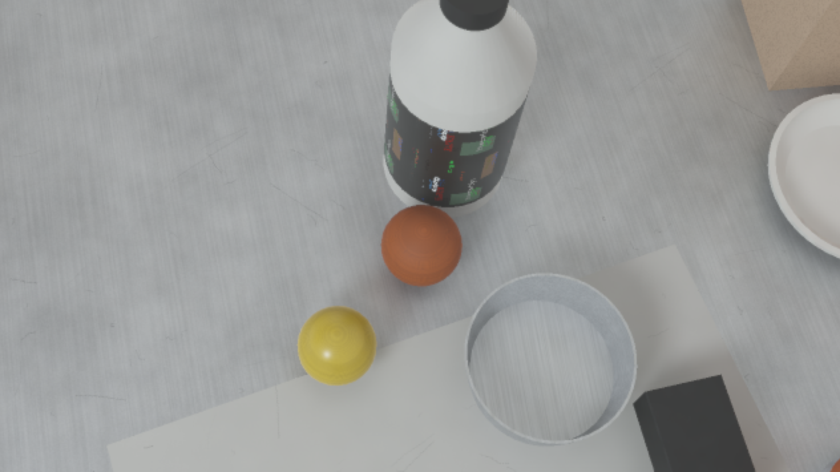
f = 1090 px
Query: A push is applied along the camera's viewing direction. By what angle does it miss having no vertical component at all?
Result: 68 deg
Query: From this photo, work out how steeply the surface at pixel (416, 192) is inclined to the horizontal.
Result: 90 deg
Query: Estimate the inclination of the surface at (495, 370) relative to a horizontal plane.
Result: 0 deg
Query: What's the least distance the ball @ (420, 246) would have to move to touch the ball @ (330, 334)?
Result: 1.1 in
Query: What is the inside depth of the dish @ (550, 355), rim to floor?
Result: 1.1 in
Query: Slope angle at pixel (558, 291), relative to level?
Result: 81 deg
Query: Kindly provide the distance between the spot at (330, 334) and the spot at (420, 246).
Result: 2.5 in
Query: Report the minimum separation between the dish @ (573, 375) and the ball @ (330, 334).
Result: 1.7 in
